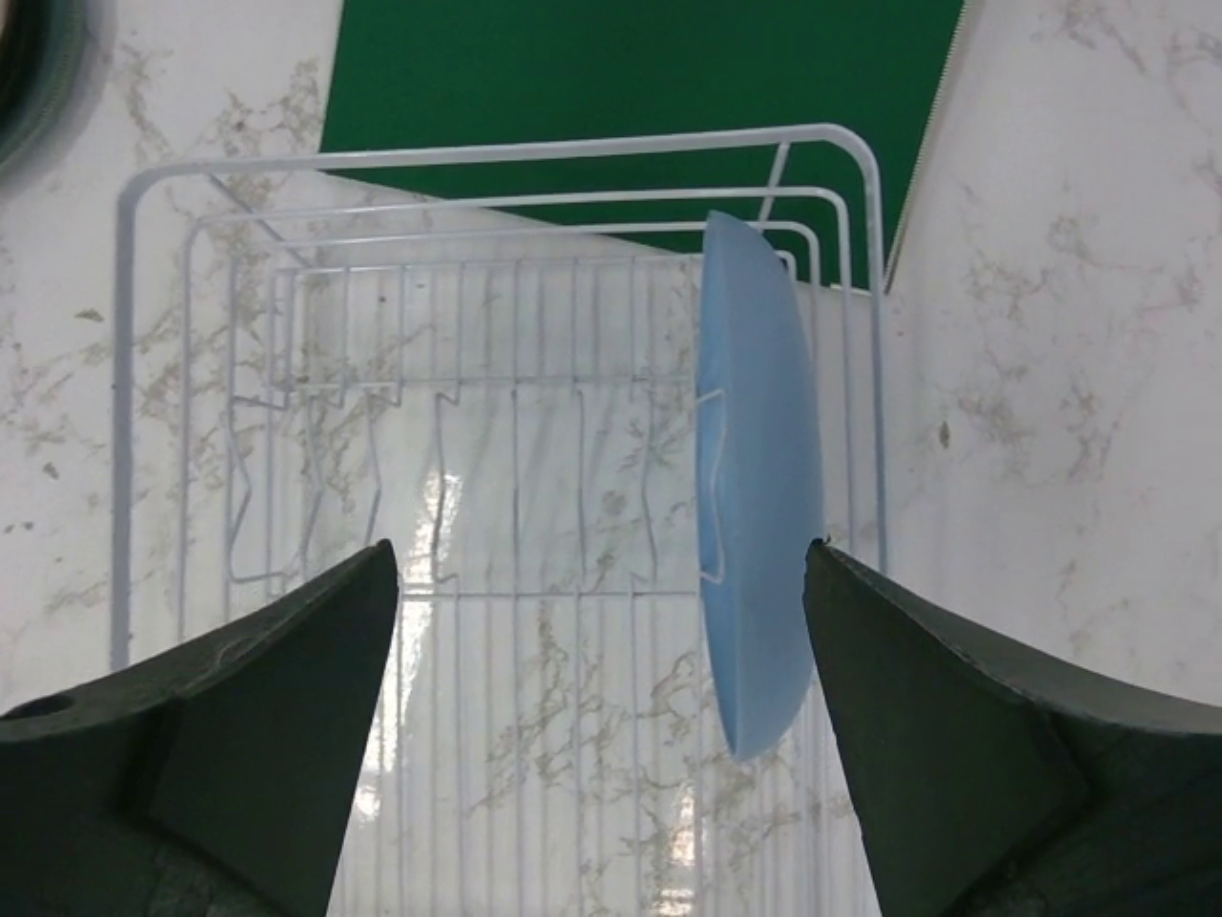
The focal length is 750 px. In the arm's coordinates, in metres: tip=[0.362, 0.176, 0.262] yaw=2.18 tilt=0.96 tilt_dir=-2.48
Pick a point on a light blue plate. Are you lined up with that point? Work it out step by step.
Light blue plate: pixel (760, 554)
Spot straight below the gripper: (637, 544)
Offset right in the picture ≈ 0.039 m
Offset up in the picture ≈ 0.000 m
Picture right, in the arm's axes = (cos(yaw), sin(yaw)) = (cos(2.18), sin(2.18)) = (-0.572, 0.820)
Picture up, in the arm's axes = (-sin(yaw), cos(yaw)) = (-0.820, -0.572)
Move = offset right × picture right + offset up × picture up = 0.039 × (-0.572, 0.820) + 0.000 × (-0.820, -0.572) = (-0.022, 0.032) m
Goal = tip + move = (0.362, 0.176) + (-0.022, 0.032) = (0.340, 0.208) m
Length of the move = √((-0.022)² + 0.032²) = 0.039 m
Lined up (within 0.02 m)? 0.039 ≥ 0.02, so no
